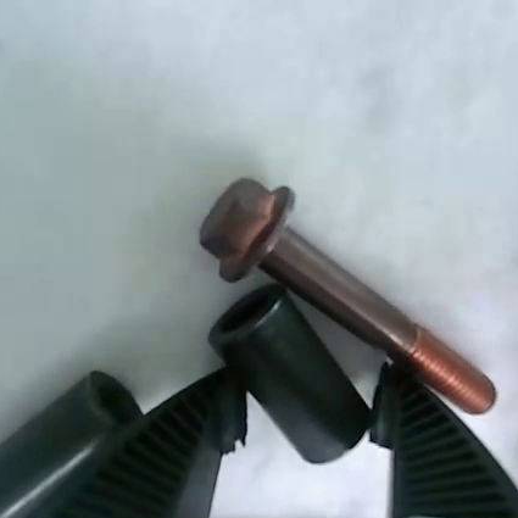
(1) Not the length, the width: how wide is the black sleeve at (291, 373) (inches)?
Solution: I'd estimate 0.7 in.
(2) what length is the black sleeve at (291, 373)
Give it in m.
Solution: I'd put the black sleeve at (291, 373) at 0.038 m.
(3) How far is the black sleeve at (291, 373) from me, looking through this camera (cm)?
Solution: Roughly 10.7 cm.
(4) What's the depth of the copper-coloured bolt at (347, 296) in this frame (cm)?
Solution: Maybe 11.1 cm.
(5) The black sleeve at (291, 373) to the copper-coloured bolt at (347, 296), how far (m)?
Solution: It comes to 0.019 m.
